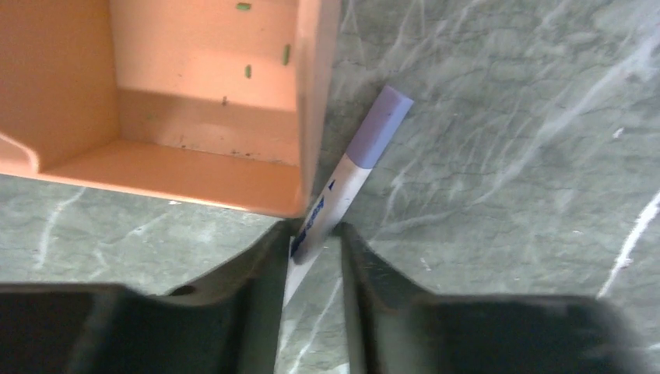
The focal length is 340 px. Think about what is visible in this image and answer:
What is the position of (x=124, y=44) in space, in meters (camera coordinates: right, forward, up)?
(-0.076, 0.123, 0.054)

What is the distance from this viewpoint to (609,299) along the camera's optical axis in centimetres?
16.1

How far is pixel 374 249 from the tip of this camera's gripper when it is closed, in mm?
30

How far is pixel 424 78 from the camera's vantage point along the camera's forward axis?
12.5cm

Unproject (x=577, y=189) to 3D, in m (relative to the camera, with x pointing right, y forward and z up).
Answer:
(0.104, 0.139, 0.000)

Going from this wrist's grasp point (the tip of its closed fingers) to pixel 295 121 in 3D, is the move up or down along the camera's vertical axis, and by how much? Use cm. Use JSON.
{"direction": "up", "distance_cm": 4.4}

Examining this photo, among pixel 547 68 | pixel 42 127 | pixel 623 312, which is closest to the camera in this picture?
pixel 42 127

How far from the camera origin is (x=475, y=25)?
0.384 feet

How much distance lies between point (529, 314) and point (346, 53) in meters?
0.11

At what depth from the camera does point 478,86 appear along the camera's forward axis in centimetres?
12.5

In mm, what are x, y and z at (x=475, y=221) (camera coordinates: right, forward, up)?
(65, 147, -14)

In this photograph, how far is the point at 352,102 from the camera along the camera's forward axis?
129 millimetres

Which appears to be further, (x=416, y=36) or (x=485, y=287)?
(x=485, y=287)

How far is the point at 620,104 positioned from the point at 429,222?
84 millimetres

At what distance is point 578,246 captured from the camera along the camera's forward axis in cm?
15.0

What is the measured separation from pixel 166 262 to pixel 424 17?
0.512 feet

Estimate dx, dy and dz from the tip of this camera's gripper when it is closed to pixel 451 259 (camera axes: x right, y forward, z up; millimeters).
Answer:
(63, 6, -15)

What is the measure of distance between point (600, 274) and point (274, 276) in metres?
0.15

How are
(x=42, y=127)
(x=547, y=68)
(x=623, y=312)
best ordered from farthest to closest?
(x=623, y=312)
(x=547, y=68)
(x=42, y=127)

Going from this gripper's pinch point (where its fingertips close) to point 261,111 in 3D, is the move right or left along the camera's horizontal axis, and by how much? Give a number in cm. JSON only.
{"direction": "left", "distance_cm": 2.0}

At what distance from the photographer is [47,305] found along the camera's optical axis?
34mm

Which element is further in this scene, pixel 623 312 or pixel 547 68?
pixel 623 312

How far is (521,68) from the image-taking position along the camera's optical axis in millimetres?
122

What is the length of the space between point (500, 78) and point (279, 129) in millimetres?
85

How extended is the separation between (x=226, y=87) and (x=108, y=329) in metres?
0.11

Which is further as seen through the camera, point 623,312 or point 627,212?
point 623,312

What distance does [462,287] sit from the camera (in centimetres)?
16.2
